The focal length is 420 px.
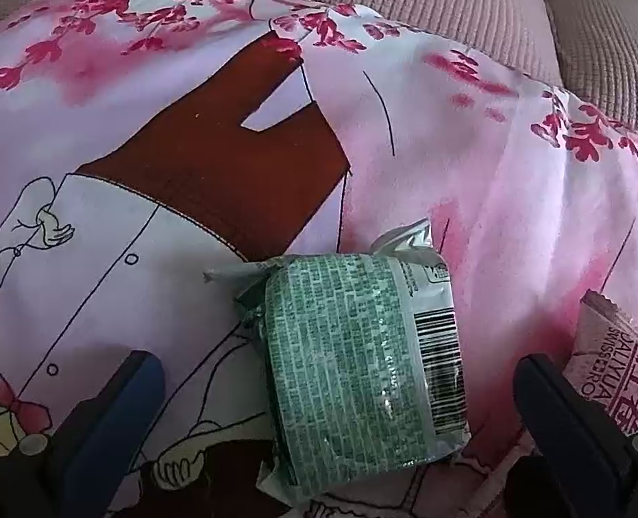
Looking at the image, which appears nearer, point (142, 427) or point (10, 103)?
point (142, 427)

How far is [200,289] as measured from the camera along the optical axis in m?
0.124

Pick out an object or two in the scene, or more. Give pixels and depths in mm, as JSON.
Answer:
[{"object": "green packet", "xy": [362, 366], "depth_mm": 99}, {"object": "pink cartoon-print cloth", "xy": [132, 149], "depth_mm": 144}, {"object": "pink packet", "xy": [632, 381], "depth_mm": 99}]

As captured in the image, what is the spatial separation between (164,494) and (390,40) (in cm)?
22.6

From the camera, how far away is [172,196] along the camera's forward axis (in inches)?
5.35

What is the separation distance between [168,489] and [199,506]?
0.033ft

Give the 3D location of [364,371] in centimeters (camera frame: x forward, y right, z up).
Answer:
(9.9, 1.1, -2.7)

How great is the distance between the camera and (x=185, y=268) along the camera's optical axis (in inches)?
4.94

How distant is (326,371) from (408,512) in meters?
0.056

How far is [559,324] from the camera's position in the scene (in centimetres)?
13.8

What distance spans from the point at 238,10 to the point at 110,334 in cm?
18.5

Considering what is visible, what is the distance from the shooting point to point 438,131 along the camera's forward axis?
0.167 meters

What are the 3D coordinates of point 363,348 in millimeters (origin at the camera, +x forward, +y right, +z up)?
(101, 11, -22)

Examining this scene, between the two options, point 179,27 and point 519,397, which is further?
point 179,27

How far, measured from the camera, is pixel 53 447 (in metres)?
0.066

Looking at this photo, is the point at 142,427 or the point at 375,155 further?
the point at 375,155

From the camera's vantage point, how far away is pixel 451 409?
101mm

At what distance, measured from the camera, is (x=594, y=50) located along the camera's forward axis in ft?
0.937
